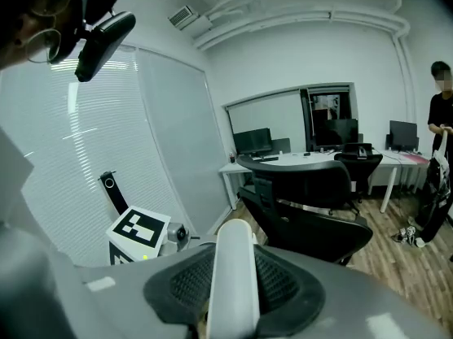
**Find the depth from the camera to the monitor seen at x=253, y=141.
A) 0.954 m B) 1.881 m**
B

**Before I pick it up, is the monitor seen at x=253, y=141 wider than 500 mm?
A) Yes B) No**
B

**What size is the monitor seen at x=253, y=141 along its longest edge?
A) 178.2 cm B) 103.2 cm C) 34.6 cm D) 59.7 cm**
D

